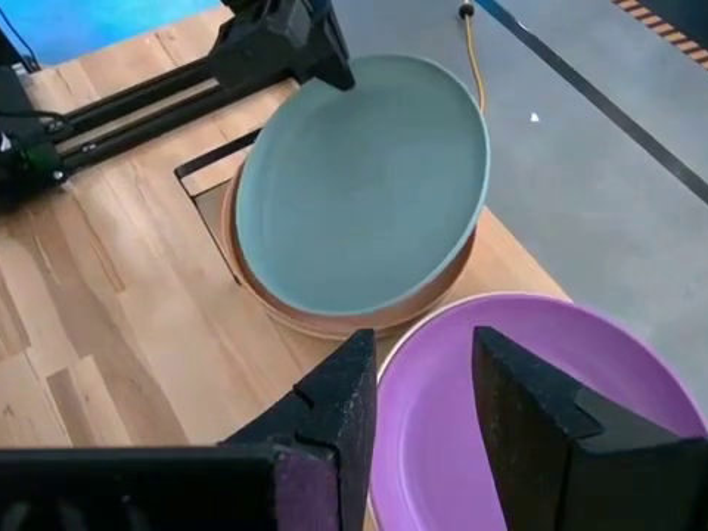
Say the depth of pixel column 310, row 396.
7.2 cm
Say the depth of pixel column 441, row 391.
29.6 cm
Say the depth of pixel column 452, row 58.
192.0 cm
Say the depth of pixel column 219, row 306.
51.4 cm
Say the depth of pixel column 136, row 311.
51.1 cm
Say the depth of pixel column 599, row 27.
199.6 cm
